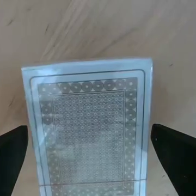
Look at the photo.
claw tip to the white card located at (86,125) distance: 1.6 cm
